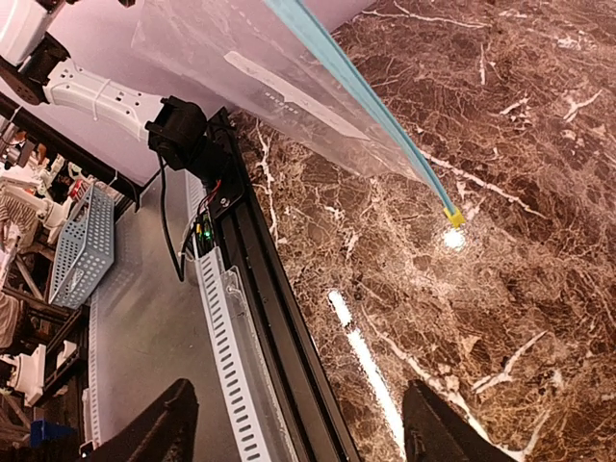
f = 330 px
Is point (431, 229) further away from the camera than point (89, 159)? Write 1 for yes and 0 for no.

0

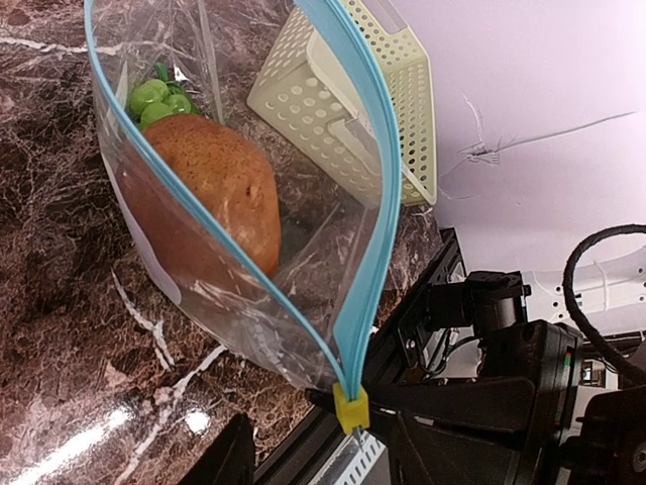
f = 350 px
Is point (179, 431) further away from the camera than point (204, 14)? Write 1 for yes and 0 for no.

0

